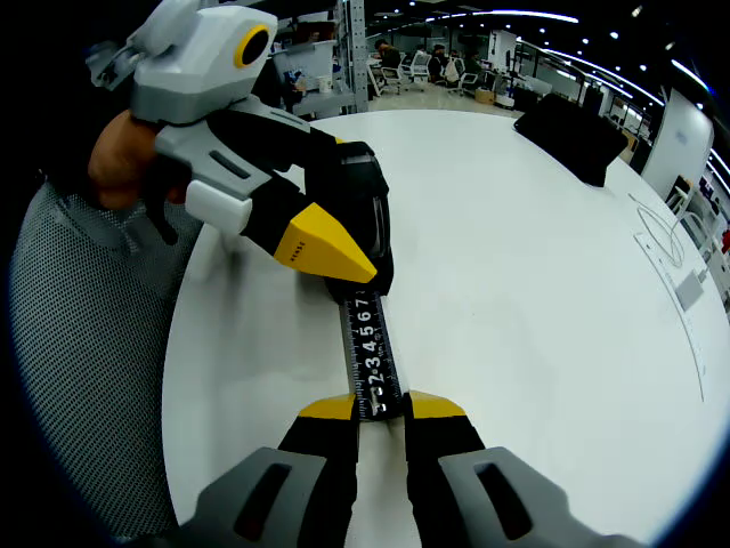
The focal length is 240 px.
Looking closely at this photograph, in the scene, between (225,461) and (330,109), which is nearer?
(225,461)

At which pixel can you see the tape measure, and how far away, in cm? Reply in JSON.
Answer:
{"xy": [362, 216], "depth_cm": 12.1}

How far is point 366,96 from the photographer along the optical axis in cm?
73.0

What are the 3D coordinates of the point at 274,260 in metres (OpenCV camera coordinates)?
(-0.084, -0.016, 0.190)

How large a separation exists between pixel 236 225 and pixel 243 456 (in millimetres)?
132

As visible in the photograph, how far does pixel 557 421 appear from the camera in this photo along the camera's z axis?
0.102m

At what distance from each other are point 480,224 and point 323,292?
0.152 metres

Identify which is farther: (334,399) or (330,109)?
(330,109)

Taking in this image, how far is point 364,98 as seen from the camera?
2.419 ft

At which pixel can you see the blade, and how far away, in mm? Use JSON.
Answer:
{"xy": [367, 348], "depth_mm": 132}

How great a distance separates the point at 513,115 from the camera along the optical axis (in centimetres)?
285.4

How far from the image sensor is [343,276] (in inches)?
4.73

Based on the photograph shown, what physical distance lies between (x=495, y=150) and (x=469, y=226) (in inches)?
8.63

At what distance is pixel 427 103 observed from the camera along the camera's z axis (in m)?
2.872

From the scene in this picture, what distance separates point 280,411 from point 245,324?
6.8cm

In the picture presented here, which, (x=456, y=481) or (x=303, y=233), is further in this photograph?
(x=303, y=233)

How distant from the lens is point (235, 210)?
0.289 feet

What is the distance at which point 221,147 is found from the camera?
0.293 ft

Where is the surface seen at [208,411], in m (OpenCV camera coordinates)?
(-0.112, 0.088, 0.117)
